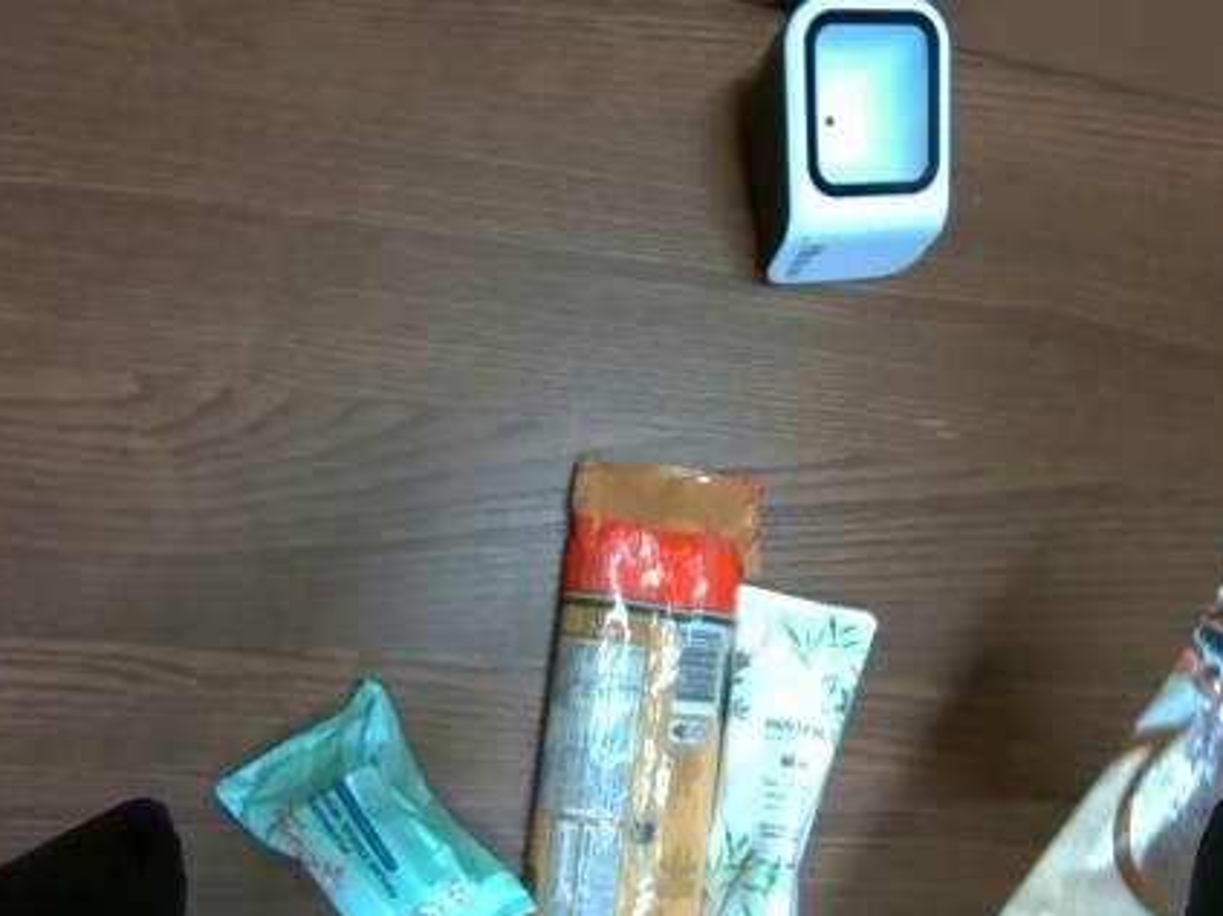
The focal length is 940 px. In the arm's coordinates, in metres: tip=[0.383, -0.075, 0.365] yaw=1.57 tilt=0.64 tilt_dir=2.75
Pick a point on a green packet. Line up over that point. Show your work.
Green packet: pixel (333, 804)
Going straight down, the gripper lands at: (450, 688)
Offset right in the picture: about -0.049 m
Offset up in the picture: about -0.048 m
Picture right, in the arm's axes = (cos(yaw), sin(yaw)) = (cos(1.57), sin(1.57)) = (0.001, 1.000)
Picture up, in the arm's axes = (-sin(yaw), cos(yaw)) = (-1.000, 0.001)
Move = offset right * picture right + offset up * picture up = -0.049 * (0.001, 1.000) + (-0.048) * (-1.000, 0.001) = (0.048, -0.049) m
New position = tip + move = (0.383, -0.075) + (0.048, -0.049) = (0.431, -0.124) m
Length of the move = sqrt(0.048^2 + (-0.049)^2) = 0.069 m
Lined up to begin with (within 0.02 m)? 0.069 >= 0.02, so no
